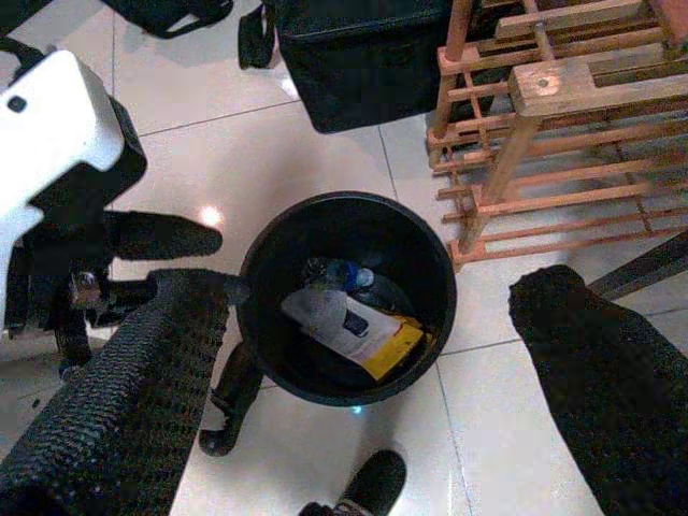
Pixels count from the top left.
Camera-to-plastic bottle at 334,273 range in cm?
64.5 cm
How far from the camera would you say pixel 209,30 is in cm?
90.7 cm
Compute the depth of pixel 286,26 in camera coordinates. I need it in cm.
58.7 cm
